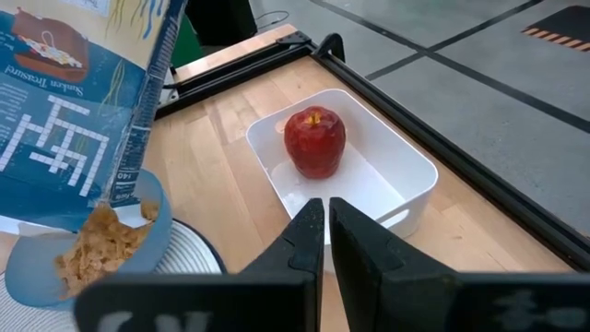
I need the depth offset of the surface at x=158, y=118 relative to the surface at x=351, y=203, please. 9.1 inches
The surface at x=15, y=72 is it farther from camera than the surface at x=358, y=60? no
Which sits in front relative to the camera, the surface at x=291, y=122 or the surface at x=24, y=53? the surface at x=24, y=53
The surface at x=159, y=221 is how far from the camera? 12.5 inches
